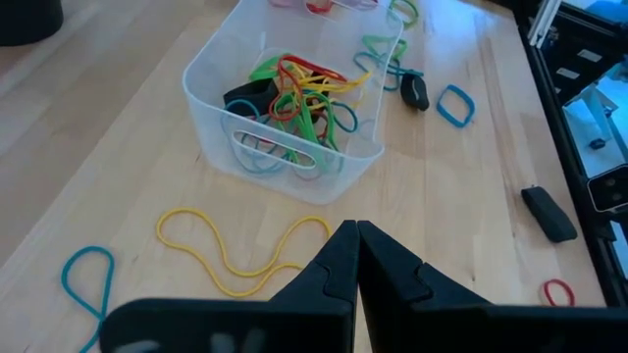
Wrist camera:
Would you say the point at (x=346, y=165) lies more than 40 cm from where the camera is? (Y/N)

N.

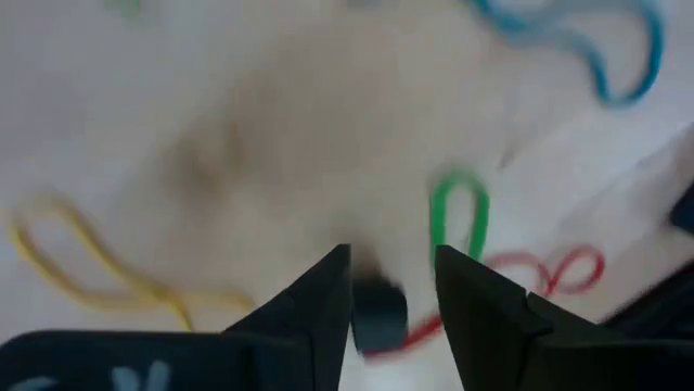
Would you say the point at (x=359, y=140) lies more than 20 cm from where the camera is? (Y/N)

N.

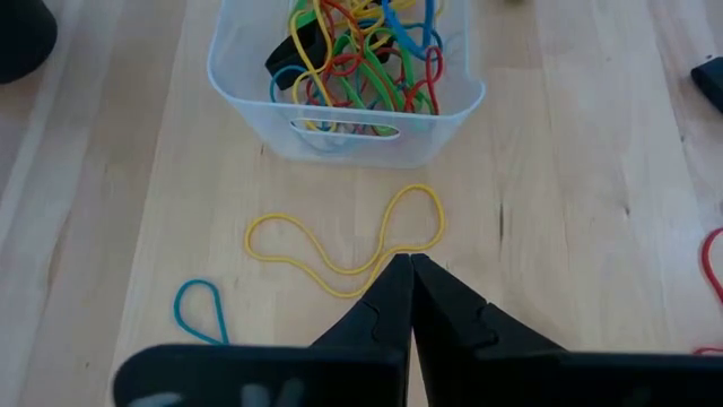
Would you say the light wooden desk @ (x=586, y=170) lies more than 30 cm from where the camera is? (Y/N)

N.

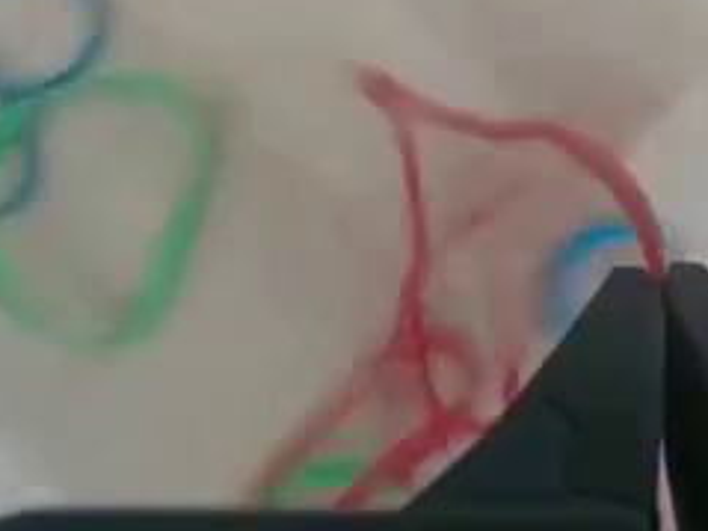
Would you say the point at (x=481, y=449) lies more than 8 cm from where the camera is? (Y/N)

N.

